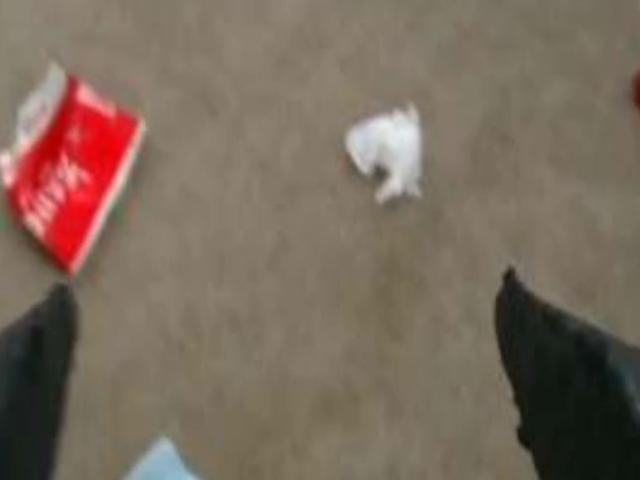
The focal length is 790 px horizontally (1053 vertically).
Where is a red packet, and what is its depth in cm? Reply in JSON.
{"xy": [70, 167], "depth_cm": 71.9}
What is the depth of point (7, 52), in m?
0.835
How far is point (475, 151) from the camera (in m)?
0.840
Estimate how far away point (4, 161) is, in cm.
69.4
